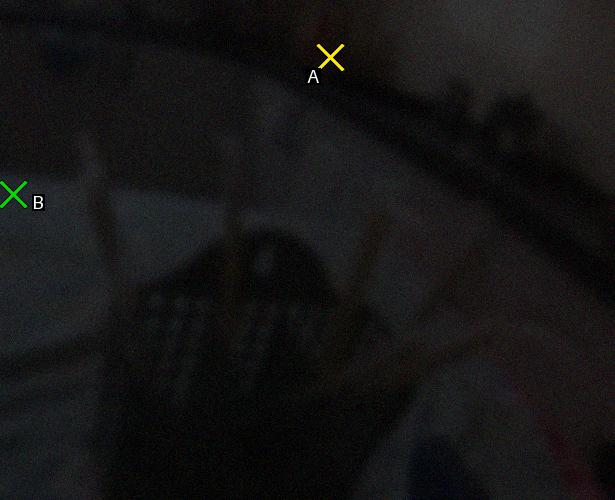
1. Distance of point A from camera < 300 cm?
Yes.
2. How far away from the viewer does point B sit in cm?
Around 59.6 cm.
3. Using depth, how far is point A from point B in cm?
Around 158.3 cm.
